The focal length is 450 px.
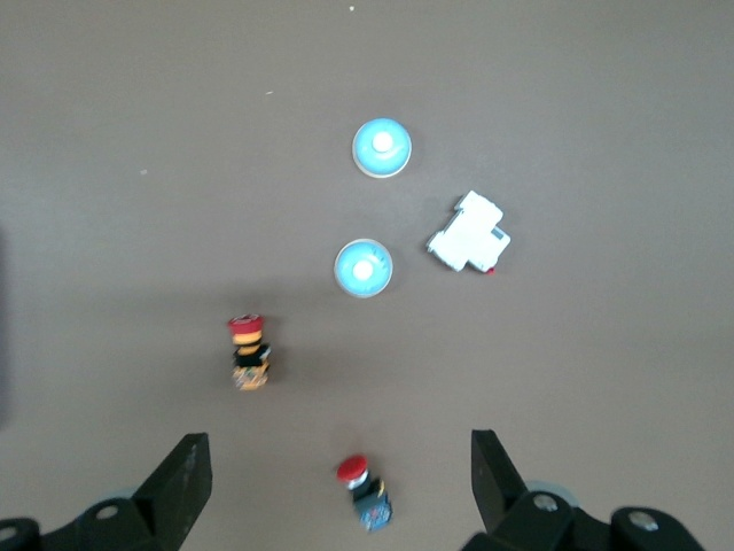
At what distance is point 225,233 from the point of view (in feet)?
1.645

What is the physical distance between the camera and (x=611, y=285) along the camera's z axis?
50.2 cm

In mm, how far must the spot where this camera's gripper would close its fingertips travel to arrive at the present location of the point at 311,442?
387

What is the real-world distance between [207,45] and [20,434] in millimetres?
503

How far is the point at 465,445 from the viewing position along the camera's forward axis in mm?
520

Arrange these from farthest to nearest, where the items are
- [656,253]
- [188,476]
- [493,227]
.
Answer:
[656,253]
[493,227]
[188,476]

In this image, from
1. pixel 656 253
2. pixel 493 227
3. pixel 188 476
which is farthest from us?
pixel 656 253

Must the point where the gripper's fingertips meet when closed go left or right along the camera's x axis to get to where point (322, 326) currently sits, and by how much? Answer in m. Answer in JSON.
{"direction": "left", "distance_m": 0.043}

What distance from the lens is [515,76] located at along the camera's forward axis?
1.587 feet

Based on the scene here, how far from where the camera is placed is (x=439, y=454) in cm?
52.2

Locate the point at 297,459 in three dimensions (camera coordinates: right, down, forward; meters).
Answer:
(-0.085, 0.216, 0.523)

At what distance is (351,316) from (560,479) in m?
0.315

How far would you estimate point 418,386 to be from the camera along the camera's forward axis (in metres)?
0.515

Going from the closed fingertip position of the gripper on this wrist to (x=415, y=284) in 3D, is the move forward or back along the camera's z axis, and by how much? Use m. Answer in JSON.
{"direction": "forward", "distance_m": 0.342}

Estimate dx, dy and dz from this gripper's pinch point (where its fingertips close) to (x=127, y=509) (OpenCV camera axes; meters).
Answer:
(-0.047, -0.004, -0.059)

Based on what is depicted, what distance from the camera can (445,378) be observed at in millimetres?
514

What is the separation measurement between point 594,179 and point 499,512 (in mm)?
466

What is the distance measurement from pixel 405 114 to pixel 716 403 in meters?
0.491

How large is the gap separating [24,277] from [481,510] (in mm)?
574

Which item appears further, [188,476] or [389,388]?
[389,388]

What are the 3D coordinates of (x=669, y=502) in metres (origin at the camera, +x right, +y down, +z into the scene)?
(0.357, 0.268, 0.524)

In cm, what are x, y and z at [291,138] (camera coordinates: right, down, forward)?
(-8.6, -15.4, 49.2)

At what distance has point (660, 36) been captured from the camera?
47.8 centimetres

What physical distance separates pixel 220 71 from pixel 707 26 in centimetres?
53.0

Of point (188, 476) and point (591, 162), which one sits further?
point (591, 162)

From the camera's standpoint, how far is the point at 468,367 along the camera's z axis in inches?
20.17
